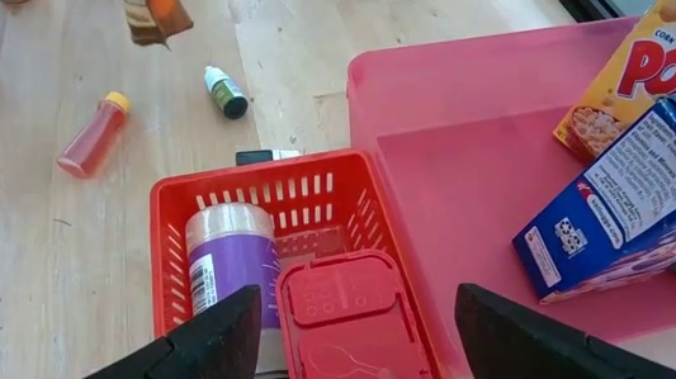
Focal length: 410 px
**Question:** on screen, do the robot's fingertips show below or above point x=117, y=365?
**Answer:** In the photo, the robot's fingertips are above point x=117, y=365.

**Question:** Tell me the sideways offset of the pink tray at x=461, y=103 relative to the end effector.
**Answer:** The arm's lateral step to align the jaws with the pink tray is 9.1 centimetres to the right.

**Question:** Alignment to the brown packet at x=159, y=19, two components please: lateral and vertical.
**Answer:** For the TCP to aim directly at the brown packet at x=159, y=19, the required in-plane correction is 14.2 centimetres to the left and 10.2 centimetres up.

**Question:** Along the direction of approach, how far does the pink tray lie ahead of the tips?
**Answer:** Measured along the approach axis, the fingertips are short of the pink tray by 20.6 centimetres.

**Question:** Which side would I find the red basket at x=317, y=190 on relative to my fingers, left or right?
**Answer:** To grasp the red basket, the jaws have to slide left.

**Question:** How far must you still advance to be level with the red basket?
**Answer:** The forward distance from the fingertips along the gripper's axis to the red basket is 12.5 centimetres.

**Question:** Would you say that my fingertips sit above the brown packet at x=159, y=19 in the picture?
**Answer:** No.

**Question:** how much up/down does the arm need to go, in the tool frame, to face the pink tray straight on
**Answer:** Aligning the fingers with the pink tray, as seen in the wrist camera, takes a vertical move of 3.9 centimetres up.

